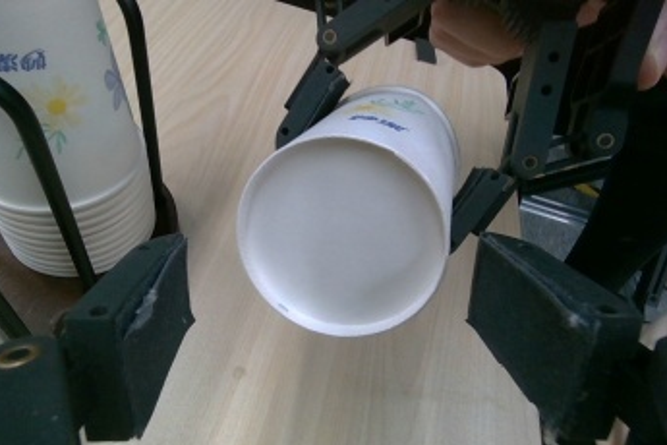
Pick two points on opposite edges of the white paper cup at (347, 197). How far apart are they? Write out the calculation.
Actual span ≈ 5.0 cm
Opposite edges: (302, 136), (426, 303)
Apparent span = √((426 - 302)² + (303 - 136)²) = 208 px
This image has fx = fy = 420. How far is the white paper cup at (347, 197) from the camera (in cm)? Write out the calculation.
Depth = focal length · actual span / apparent span = 420 · 5.0 / 208 = 10.1 cm
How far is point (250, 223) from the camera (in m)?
0.110
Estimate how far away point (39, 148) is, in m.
0.127
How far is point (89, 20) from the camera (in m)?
0.137
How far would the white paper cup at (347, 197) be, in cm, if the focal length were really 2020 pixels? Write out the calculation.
Depth = focal length · actual span / apparent span = 2020 · 5.0 / 208 = 48.6 cm
